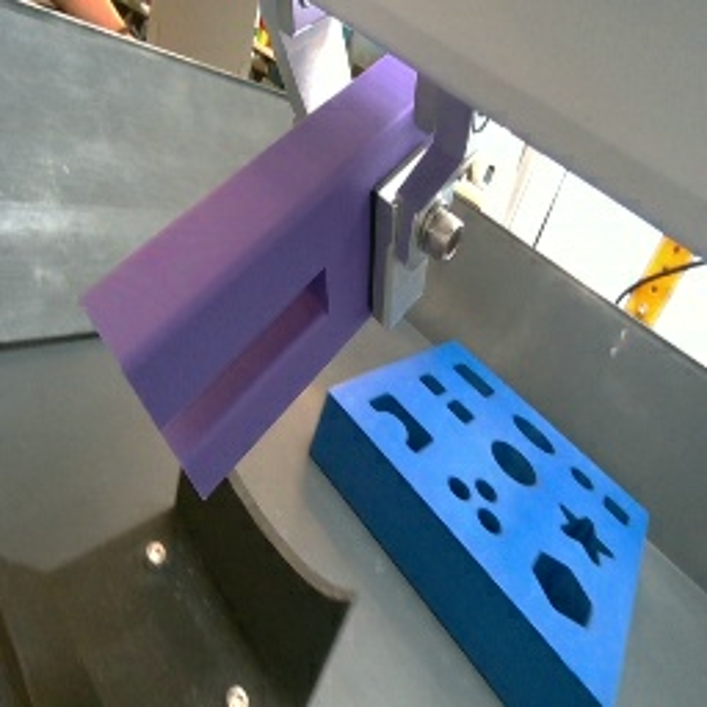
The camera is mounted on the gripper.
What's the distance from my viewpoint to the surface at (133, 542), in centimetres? 23.9 centimetres.
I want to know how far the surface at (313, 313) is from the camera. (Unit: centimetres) 14.1 centimetres.
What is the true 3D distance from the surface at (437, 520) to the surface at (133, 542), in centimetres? 18.5 centimetres.
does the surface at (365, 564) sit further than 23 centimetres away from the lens Yes.
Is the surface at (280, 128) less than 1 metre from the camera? Yes.
